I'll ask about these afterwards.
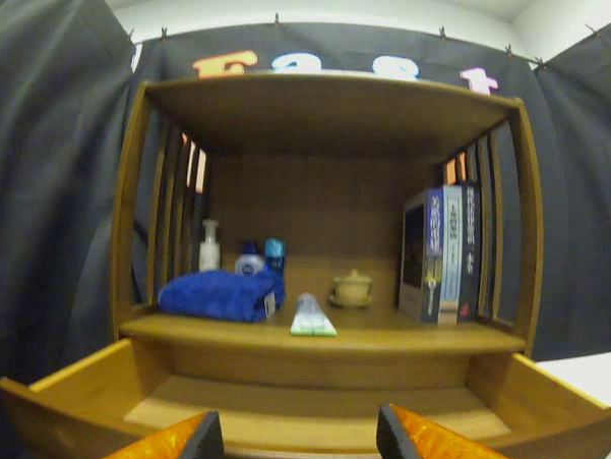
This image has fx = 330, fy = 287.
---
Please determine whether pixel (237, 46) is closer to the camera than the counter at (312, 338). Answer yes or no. No.
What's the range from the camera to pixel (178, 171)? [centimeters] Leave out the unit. 60.3
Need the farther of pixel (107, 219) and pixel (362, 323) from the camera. pixel (107, 219)
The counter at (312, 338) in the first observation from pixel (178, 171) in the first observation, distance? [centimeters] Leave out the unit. 43.3
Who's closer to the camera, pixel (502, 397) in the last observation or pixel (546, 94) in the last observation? pixel (502, 397) in the last observation
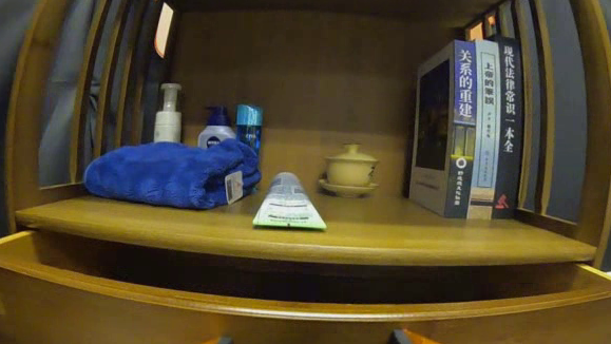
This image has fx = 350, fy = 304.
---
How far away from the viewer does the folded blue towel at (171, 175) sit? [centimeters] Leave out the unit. 34.3
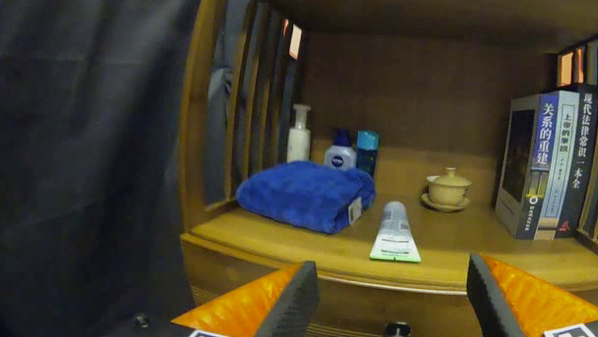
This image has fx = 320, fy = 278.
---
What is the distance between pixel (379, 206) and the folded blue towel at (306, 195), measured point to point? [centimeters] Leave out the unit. 19.1
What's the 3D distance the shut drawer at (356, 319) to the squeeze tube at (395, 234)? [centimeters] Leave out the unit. 13.8
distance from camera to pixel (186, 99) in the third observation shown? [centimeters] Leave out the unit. 37.1
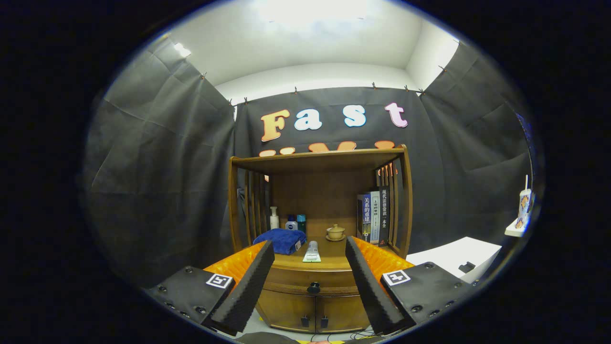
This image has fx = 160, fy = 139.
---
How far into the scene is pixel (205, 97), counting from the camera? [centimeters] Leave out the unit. 99.7
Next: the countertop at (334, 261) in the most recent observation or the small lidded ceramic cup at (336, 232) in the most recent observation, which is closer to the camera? countertop
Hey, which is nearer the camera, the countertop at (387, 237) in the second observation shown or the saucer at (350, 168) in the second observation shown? countertop
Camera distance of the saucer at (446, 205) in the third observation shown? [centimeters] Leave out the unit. 53.9
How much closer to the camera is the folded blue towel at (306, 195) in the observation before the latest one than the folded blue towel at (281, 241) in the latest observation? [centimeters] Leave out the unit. 9.1
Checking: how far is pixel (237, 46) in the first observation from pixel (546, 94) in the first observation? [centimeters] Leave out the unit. 158.0
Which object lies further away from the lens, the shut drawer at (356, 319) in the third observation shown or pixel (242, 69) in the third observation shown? pixel (242, 69) in the third observation shown
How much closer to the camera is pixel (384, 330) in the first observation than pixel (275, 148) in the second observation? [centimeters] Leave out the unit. 14.9
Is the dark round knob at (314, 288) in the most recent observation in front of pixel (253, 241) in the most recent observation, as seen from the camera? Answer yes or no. Yes.
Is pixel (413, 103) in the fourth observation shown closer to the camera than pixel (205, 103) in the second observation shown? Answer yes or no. No.
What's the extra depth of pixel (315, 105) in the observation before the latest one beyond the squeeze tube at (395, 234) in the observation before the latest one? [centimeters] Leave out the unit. 29.7
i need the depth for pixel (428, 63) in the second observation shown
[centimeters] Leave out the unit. 48.4
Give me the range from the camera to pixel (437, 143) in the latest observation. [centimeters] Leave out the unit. 113.2
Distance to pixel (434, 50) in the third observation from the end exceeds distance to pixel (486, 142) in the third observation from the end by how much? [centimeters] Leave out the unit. 20.8
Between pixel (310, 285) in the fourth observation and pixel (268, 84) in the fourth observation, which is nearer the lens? pixel (310, 285) in the fourth observation
